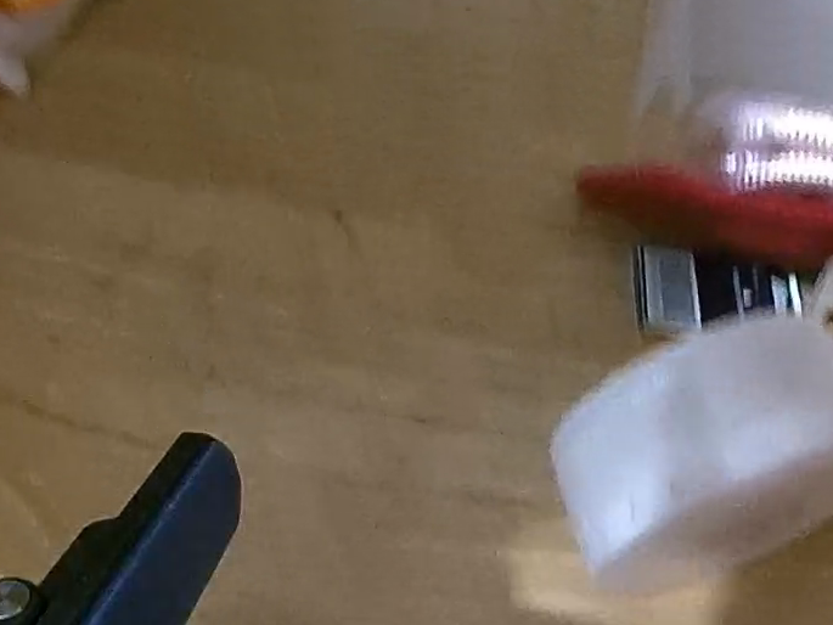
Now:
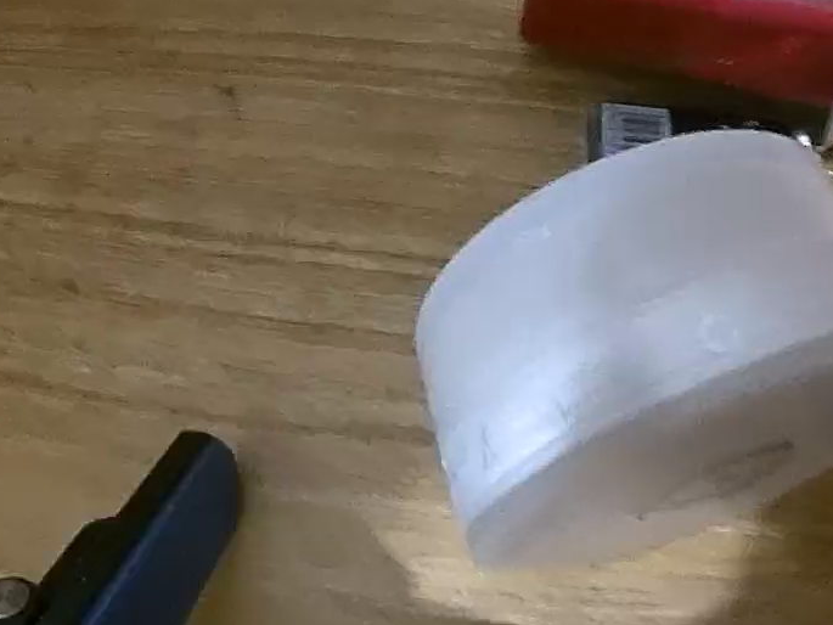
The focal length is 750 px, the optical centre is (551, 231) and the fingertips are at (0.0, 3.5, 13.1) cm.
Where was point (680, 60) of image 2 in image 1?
[715, 228]
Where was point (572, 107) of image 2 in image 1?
[619, 246]
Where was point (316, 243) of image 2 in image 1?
[424, 352]
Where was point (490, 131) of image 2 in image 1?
[554, 265]
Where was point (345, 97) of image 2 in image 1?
[434, 227]
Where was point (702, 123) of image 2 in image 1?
[718, 266]
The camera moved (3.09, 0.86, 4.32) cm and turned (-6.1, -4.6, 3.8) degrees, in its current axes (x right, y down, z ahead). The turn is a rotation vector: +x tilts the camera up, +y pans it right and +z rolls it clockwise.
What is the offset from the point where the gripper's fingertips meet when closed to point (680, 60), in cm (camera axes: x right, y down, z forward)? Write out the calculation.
Match in image 1: (715, 228)
Lens distortion: small
Corrected for the turn = (715, 228) rotated by (6.1, 4.6, -3.8) degrees = (777, 134)
Shift in x = 777 - 680 = 97 px
Pixels from centre = 777 - 551 = 226 px
Depth = (focal length * move right - pixels from centre * move ahead) / shift = (750 * 3.09 - 226 * 4.32) / 97 = (2317.5 - 976.32) / 97 = 1341.18 / 97 = 13.8 cm
Right of the camera = (x - centre x) * depth / focal length = (680 - 551) * 13.8 / 750 = 2.4 cm
Down from the camera = (y - centre y) * depth / focal length = (60 - 231) * 13.8 / 750 = -3.1 cm
Offset = (right, down, depth) - fingertips = (2.4, -3.1, 13.8) - (0.0, 3.5, 13.1) = (2.4, -6.6, 0.7) cm
Between the fingers? no
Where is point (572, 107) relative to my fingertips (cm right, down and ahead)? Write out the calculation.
Match in image 1: (619, 246)
Lens distortion: small
Corrected for the turn = (619, 246) rotated by (6.1, 4.6, -3.8) degrees = (679, 159)
Shift in x = 679 - 572 = 107 px
Pixels from centre = 679 - 551 = 128 px
Depth = (focal length * move right - pixels from centre * move ahead) / shift = (750 * 3.09 - 128 * 4.32) / 107 = (2317.5 - 552.96) / 107 = 1764.54 / 107 = 16.5 cm
Right of the camera = (x - centre x) * depth / focal length = (572 - 551) * 16.5 / 750 = 0.5 cm
Down from the camera = (y - centre y) * depth / focal length = (107 - 231) * 16.5 / 750 = -2.7 cm
Offset = (right, down, depth) - fingertips = (0.5, -2.7, 16.5) - (0.0, 3.5, 13.1) = (0.5, -6.2, 3.4) cm
Between the fingers? no
